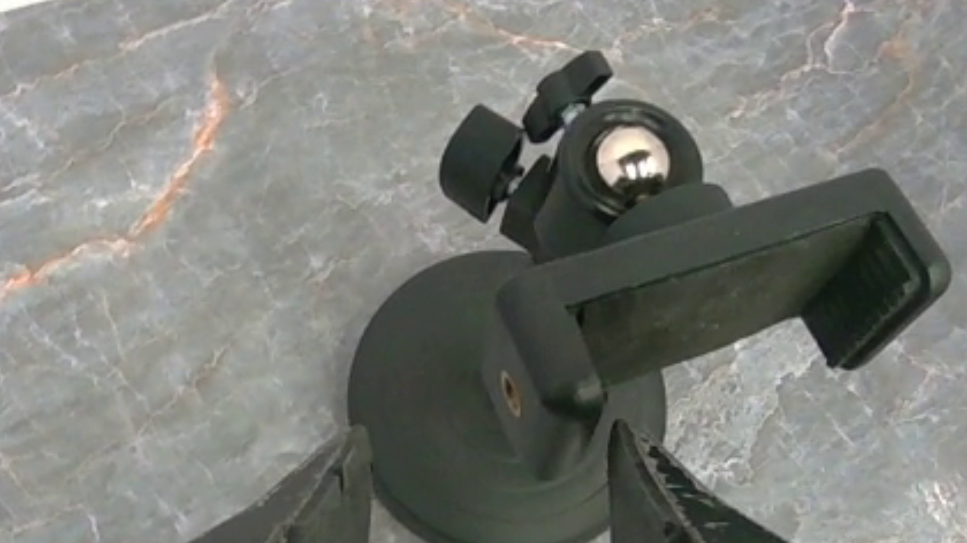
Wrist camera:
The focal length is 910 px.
The black round-based stand seen at x=454, y=484 lies to the gripper's left.
Along the tool axis, the black round-based stand seen at x=454, y=484 sits beyond the tool tip by 7 cm.
